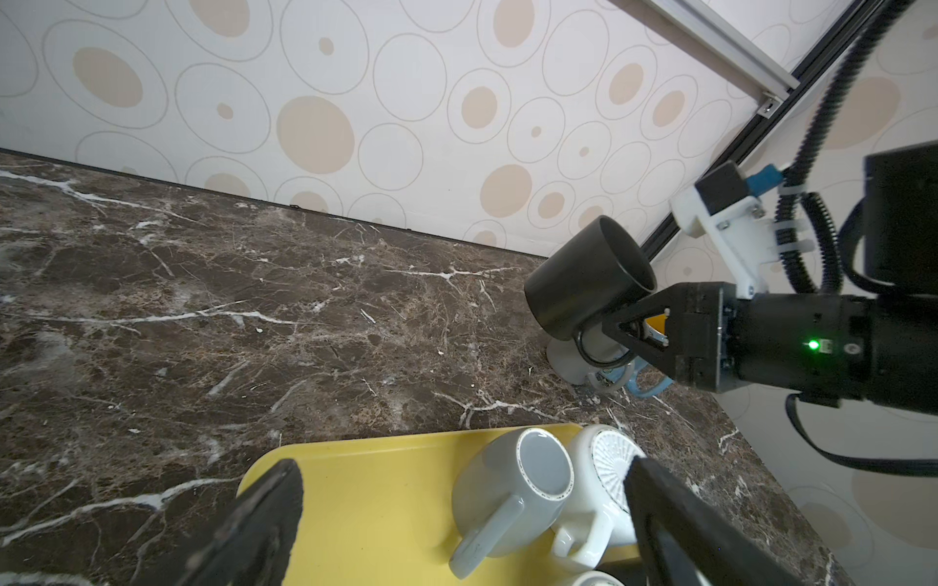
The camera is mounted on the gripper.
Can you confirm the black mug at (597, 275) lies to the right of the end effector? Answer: Yes.
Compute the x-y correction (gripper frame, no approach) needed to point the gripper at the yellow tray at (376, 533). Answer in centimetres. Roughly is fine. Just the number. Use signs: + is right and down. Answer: [-7, 20]
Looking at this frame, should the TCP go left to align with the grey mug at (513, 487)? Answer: No.
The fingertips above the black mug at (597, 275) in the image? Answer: No.
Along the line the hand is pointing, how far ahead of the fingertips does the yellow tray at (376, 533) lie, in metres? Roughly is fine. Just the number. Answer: 0.10
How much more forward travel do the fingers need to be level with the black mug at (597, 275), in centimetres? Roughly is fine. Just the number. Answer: 20
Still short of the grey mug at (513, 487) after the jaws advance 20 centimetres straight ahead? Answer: No.
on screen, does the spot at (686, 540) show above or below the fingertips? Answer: Below.
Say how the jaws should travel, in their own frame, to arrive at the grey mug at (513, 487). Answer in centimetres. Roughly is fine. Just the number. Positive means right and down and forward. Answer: [4, 14, 10]
